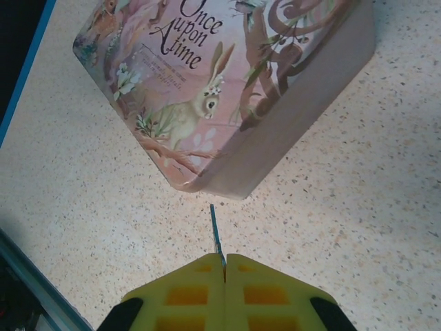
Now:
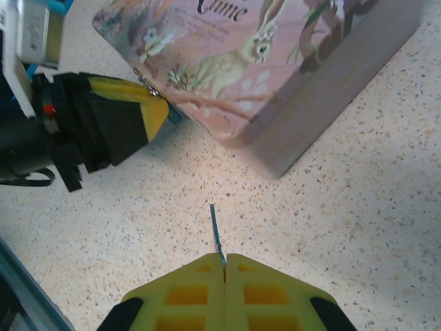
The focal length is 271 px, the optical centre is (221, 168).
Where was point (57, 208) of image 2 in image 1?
[65, 217]
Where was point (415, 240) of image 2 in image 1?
[393, 247]
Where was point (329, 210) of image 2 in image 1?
[315, 219]
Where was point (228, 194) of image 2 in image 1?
[222, 203]
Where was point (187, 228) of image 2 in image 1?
[187, 236]
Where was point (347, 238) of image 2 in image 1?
[332, 246]
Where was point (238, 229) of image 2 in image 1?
[233, 237]
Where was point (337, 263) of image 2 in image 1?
[324, 268]
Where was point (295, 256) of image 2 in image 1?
[285, 262]
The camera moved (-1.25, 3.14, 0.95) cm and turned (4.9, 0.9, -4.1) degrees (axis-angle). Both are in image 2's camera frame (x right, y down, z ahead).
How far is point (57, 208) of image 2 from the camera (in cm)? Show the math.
Same point in image 1: (65, 217)
Lens distortion: small
With the camera's turn undone = (65, 217) rotated by (-4.9, -0.9, 4.1) degrees = (52, 230)
Shift in y = 230 - 208 = 22 px
Pixels from centre = 230 - 168 = 62 px
Depth = (focal length · move down - pixels from centre · move ahead) / shift = (271 · 3.14 - 62 · 0.95) / 22 = (850.94 - 58.9) / 22 = 792.04 / 22 = 36.0 cm
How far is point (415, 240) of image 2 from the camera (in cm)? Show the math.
Same point in image 1: (393, 247)
Lens distortion: small
With the camera's turn undone = (393, 247) rotated by (-4.9, -0.9, 4.1) degrees = (385, 284)
Shift in y = 284 - 240 = 44 px
Pixels from centre = 284 - 168 = 116 px
Depth = (focal length · move down - pixels from centre · move ahead) / shift = (271 · 3.14 - 116 · 0.95) / 44 = (850.94 - 110.2) / 44 = 740.74 / 44 = 16.8 cm
